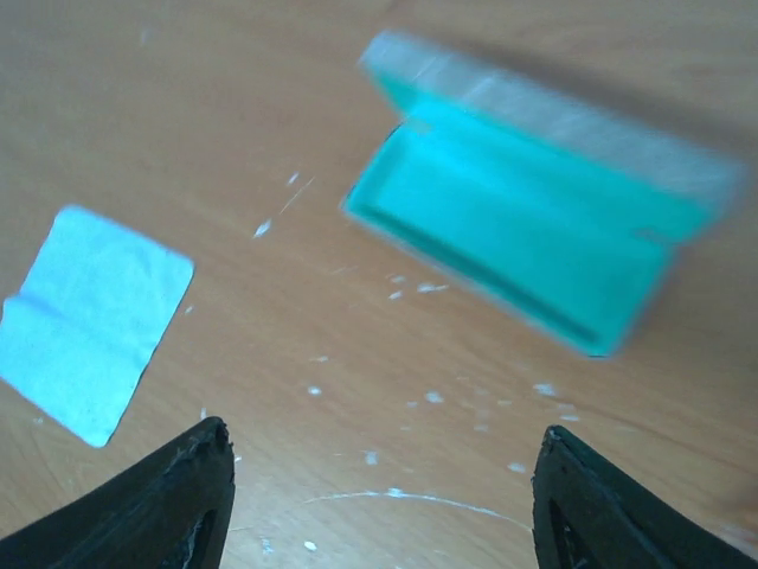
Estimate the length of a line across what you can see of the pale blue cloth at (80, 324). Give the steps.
True span ~ 13.6 cm
Endpoints: (39, 406), (129, 229)
Span in pixels = sqrt((129 - 39)**2 + (406 - 229)**2) = 199 px
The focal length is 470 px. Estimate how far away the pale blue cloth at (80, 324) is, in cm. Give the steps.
Depth = focal length * true span / span in pixels = 470 * 13.6 / 199 = 32.1 cm
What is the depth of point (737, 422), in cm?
20.3
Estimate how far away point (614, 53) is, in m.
0.262
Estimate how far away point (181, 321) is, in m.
0.300
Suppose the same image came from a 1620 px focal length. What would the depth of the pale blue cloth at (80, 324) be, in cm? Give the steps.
Depth = focal length * true span / span in pixels = 1620 * 13.6 / 199 = 110.7 cm
